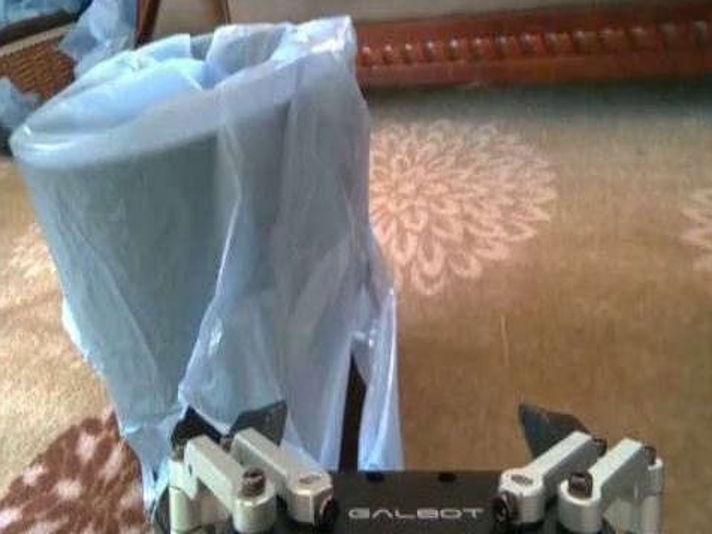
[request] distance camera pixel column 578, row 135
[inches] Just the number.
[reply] 31.2
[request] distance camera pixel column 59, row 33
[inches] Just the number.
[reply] 54.6
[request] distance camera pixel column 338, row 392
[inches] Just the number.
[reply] 11.9
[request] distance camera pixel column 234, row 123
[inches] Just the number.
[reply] 9.4
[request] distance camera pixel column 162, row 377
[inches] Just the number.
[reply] 11.7
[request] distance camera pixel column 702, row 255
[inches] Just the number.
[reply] 20.9
